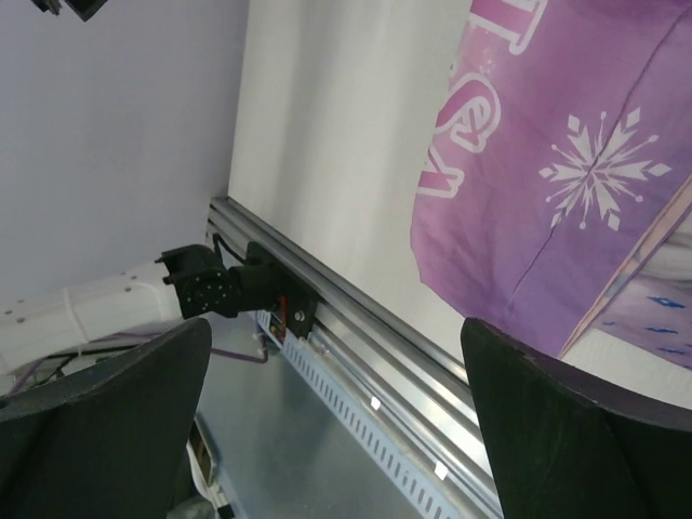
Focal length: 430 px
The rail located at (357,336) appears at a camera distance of 46.1 cm.
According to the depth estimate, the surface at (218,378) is 81.3 cm from the camera.
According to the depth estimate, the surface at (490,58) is 30.3 cm from the camera.
